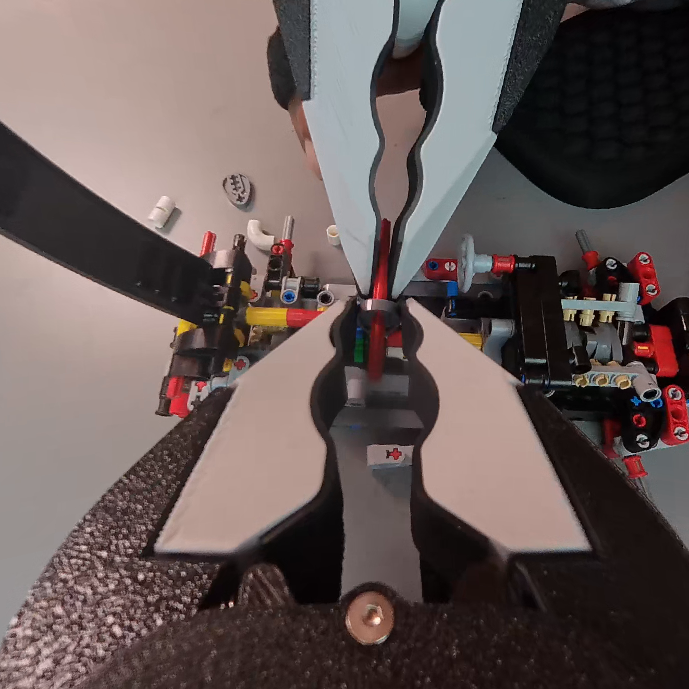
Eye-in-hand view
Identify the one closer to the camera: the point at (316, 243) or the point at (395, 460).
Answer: The point at (395, 460)
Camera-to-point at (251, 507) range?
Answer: 2.8 in
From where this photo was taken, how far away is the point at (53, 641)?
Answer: 2.2 in
